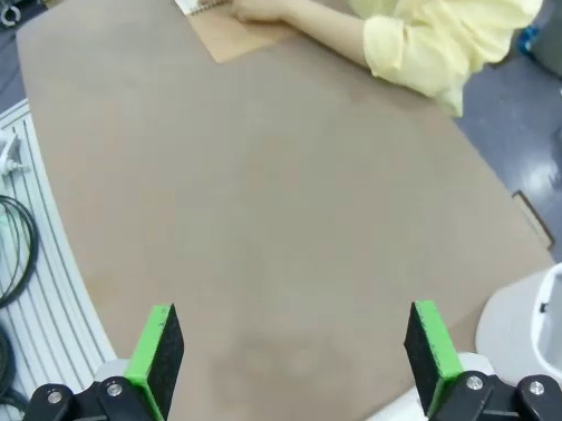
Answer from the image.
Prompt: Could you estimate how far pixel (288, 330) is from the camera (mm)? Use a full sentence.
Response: Pixel (288, 330) appears at a camera distance of 484mm.

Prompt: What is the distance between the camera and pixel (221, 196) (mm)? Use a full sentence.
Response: Pixel (221, 196) is at a depth of 543mm.

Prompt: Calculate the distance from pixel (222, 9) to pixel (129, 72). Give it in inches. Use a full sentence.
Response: The vector from pixel (222, 9) to pixel (129, 72) has a length of 8.0in.

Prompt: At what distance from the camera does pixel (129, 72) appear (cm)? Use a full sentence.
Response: From the viewpoint of this photo, pixel (129, 72) is 61.3cm away.

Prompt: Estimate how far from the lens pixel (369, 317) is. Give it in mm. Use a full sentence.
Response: The distance from the camera to pixel (369, 317) is 491mm.

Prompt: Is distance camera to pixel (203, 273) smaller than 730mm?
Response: yes

